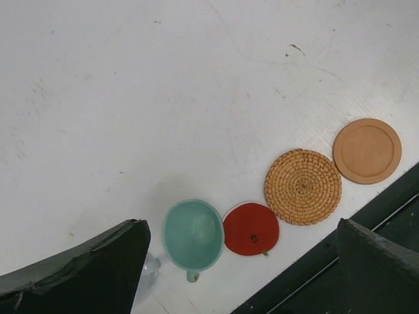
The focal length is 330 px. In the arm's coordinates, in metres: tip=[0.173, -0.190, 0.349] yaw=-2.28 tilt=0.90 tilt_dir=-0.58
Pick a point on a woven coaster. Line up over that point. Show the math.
Woven coaster: pixel (303, 186)
Where the gripper would land: (279, 201)
Offset right in the picture: about 0.034 m
Offset up in the picture: about 0.021 m
Picture right, in the arm's axes = (cos(yaw), sin(yaw)) = (cos(-2.28), sin(-2.28)) = (-0.651, -0.759)
Picture up, in the arm's axes = (-sin(yaw), cos(yaw)) = (0.759, -0.651)
Move = offset right * picture right + offset up * picture up = 0.034 * (-0.651, -0.759) + 0.021 * (0.759, -0.651) = (-0.006, -0.039) m
Goal = tip + move = (0.173, -0.190) + (-0.006, -0.039) = (0.167, -0.229) m
Length of the move = sqrt((-0.006)^2 + (-0.039)^2) = 0.039 m
Lined up already (within 0.02 m)? 0.039 >= 0.02, so no
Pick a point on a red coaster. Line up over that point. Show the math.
Red coaster: pixel (251, 230)
Where the gripper would land: (279, 201)
Offset right in the picture: about -0.041 m
Offset up in the picture: about -0.043 m
Picture right, in the arm's axes = (cos(yaw), sin(yaw)) = (cos(-2.28), sin(-2.28)) = (-0.651, -0.759)
Picture up, in the arm's axes = (-sin(yaw), cos(yaw)) = (0.759, -0.651)
Move = offset right * picture right + offset up * picture up = -0.041 * (-0.651, -0.759) + (-0.043) * (0.759, -0.651) = (-0.006, 0.059) m
Goal = tip + move = (0.173, -0.190) + (-0.006, 0.059) = (0.167, -0.131) m
Length of the move = sqrt((-0.006)^2 + 0.059^2) = 0.059 m
Lined up already (within 0.02 m)? 0.059 >= 0.02, so no
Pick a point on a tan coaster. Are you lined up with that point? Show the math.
Tan coaster: pixel (366, 149)
Where the gripper would land: (279, 201)
Offset right in the picture: about 0.120 m
Offset up in the picture: about 0.072 m
Picture right, in the arm's axes = (cos(yaw), sin(yaw)) = (cos(-2.28), sin(-2.28)) = (-0.651, -0.759)
Picture up, in the arm's axes = (-sin(yaw), cos(yaw)) = (0.759, -0.651)
Move = offset right * picture right + offset up * picture up = 0.120 * (-0.651, -0.759) + 0.072 * (0.759, -0.651) = (-0.023, -0.138) m
Goal = tip + move = (0.173, -0.190) + (-0.023, -0.138) = (0.150, -0.328) m
Length of the move = sqrt((-0.023)^2 + (-0.138)^2) = 0.140 m
Lined up (within 0.02 m)? 0.140 >= 0.02, so no
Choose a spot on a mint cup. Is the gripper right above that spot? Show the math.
Mint cup: pixel (192, 234)
Where the gripper would land: (279, 201)
Offset right in the picture: about -0.129 m
Offset up in the picture: about -0.050 m
Picture right, in the arm's axes = (cos(yaw), sin(yaw)) = (cos(-2.28), sin(-2.28)) = (-0.651, -0.759)
Picture up, in the arm's axes = (-sin(yaw), cos(yaw)) = (0.759, -0.651)
Move = offset right * picture right + offset up * picture up = -0.129 * (-0.651, -0.759) + (-0.050) * (0.759, -0.651) = (0.046, 0.130) m
Goal = tip + move = (0.173, -0.190) + (0.046, 0.130) = (0.219, -0.060) m
Length of the move = sqrt(0.046^2 + 0.130^2) = 0.138 m
Lined up (within 0.02 m)? 0.138 >= 0.02, so no
